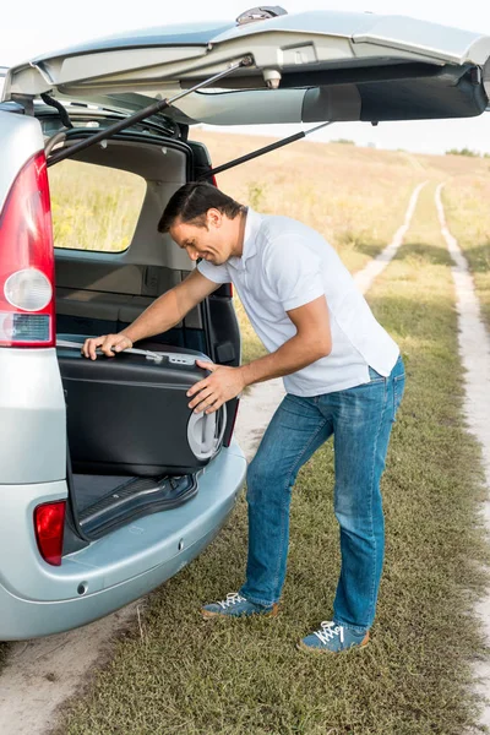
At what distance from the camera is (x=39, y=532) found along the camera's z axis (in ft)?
8.82

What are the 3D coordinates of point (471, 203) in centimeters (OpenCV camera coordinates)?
(879, -636, 3888)

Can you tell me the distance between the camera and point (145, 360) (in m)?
3.42

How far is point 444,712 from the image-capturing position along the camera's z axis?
3.18m

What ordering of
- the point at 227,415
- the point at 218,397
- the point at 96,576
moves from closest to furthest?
the point at 96,576 < the point at 218,397 < the point at 227,415

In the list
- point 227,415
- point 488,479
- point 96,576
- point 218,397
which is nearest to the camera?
point 96,576

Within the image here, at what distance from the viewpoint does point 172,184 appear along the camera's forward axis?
168 inches

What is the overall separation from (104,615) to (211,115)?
1.86 m

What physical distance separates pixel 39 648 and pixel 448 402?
15.7 ft

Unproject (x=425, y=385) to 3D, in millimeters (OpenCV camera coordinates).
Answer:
(1460, 144, 8078)

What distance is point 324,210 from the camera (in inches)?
977

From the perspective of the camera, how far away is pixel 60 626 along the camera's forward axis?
2.82 metres

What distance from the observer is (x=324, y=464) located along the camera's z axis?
5.61 meters

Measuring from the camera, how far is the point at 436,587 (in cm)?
410

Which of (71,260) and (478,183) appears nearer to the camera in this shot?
(71,260)

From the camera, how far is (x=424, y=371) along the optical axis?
28.3 feet

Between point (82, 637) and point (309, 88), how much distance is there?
6.93 ft

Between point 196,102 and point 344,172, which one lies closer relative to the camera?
point 196,102

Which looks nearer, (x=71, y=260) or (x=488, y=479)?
(x=71, y=260)

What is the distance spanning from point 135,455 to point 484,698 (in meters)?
1.41

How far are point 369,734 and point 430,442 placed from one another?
351 cm

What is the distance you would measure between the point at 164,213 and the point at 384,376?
3.02ft

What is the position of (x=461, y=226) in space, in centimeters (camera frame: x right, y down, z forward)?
(672, -440, 3106)
